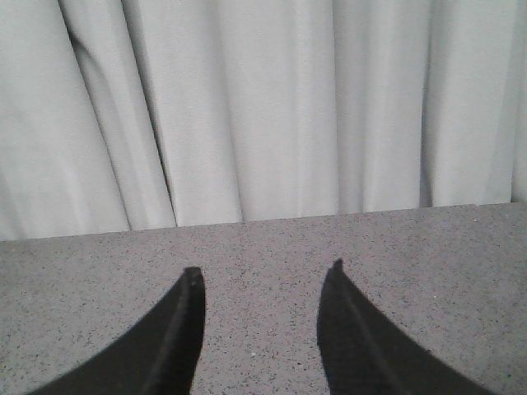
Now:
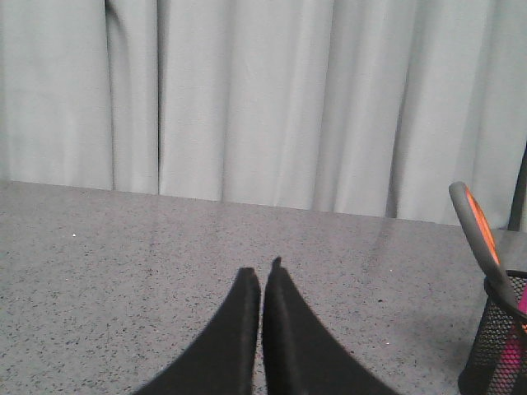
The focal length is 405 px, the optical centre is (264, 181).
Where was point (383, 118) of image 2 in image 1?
[406, 105]
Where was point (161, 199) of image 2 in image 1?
[181, 231]
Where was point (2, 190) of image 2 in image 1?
[20, 255]
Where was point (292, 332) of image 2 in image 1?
on the gripper
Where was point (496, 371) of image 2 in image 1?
out of view
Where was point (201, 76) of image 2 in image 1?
[195, 101]
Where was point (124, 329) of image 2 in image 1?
out of view
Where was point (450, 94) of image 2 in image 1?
[484, 67]
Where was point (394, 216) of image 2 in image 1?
[429, 205]
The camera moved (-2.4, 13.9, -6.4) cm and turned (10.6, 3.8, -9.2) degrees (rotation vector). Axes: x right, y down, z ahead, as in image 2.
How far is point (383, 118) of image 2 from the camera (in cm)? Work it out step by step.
Match in image 1: (406, 105)
Lens distortion: small
Without the rotation = (406, 105) rotated by (-10.6, -3.8, 9.2) degrees = (379, 202)
Disparity in y = 202 - 118 = 84 px
Pixels from centre = 202 - 181 = 21 px
Depth = (focal length × move down - pixels from centre × move ahead) / disparity = (405 × 13.9 - 21 × (-6.4)) / 84 = (5629.5 - (-134.4)) / 84 = 5763.9 / 84 = 68.6 cm
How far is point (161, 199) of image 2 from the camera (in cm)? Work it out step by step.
Match in image 1: (181, 231)
Lens distortion: small
Without the rotation = (181, 231) rotated by (-10.6, -3.8, 9.2) degrees = (135, 294)
Disparity in y = 294 - 199 = 95 px
Pixels from centre = 294 - 181 = 113 px
Depth = (focal length × move down - pixels from centre × move ahead) / disparity = (405 × 13.9 - 113 × (-6.4)) / 95 = (5629.5 - (-723.2)) / 95 = 6352.7 / 95 = 66.9 cm
